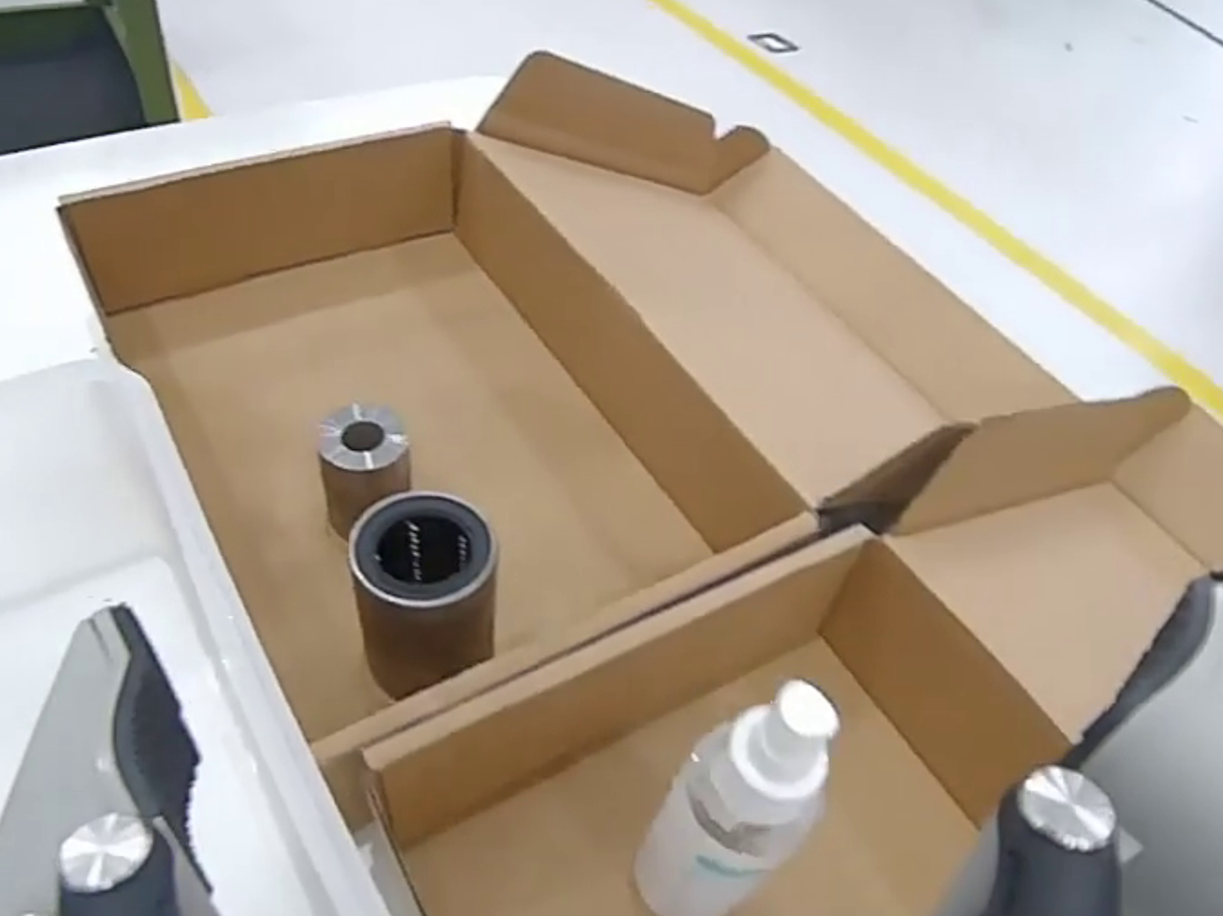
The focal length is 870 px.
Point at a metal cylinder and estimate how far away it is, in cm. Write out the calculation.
Position in the image: (424, 557)
Edges: (357, 602), (495, 579)
Apparent span = sqrt((495 - 357)^2 + (602 - 579)^2) = 140 px
Physical span ≈ 4.7 cm
Depth = focal length * physical span / apparent span = 870 * 4.7 / 140 = 29.2 cm
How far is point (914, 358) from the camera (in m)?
0.529
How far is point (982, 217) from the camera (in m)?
1.886
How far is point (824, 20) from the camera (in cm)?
243.0
